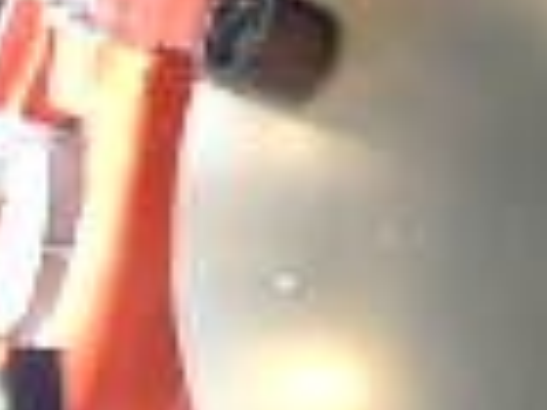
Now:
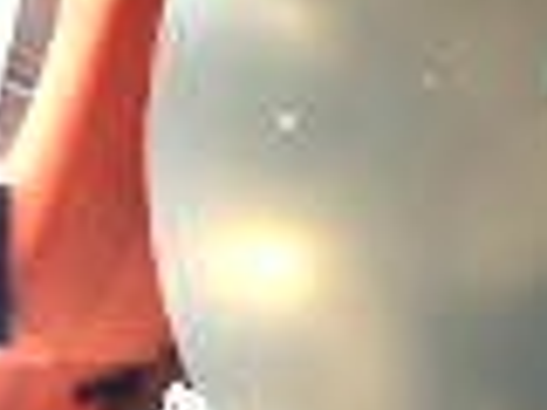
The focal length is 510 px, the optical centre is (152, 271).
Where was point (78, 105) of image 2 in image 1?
[114, 268]
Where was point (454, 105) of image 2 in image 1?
[415, 252]
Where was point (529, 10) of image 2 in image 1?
[463, 160]
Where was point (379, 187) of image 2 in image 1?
[366, 329]
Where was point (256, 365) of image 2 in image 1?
out of view
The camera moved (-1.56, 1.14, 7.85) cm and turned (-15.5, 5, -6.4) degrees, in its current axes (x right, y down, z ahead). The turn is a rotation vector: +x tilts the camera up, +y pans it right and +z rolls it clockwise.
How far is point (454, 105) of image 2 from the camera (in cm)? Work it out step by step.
Same point in image 1: (415, 252)
Lens distortion: too large to triangulate
Estimated depth: about 27.5 cm
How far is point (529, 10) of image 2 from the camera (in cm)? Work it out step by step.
Same point in image 1: (463, 160)
Lens distortion: too large to triangulate
Estimated depth: about 23.6 cm
